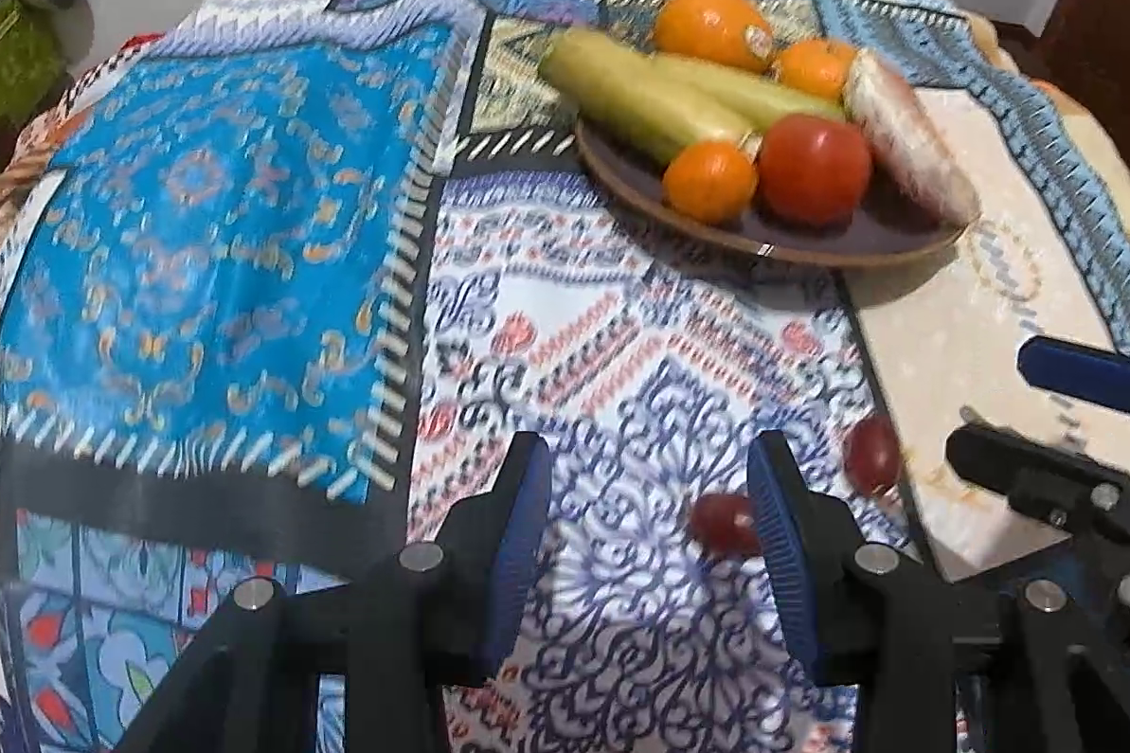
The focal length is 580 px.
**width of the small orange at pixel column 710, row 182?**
1.2 in

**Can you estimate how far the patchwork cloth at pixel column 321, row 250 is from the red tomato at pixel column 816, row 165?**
7.9 in

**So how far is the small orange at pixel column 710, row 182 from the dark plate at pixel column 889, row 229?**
3.7 in

